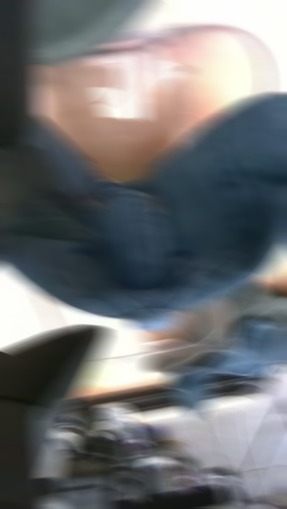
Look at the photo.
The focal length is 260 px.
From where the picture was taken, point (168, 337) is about seventeen inches away.
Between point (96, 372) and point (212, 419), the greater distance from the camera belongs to point (212, 419).
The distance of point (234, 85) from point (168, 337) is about fourteen inches.
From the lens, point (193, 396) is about thirteen inches away.
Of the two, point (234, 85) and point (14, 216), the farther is point (234, 85).
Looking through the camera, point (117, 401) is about twenty inches away.
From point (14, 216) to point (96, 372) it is eighteen inches.
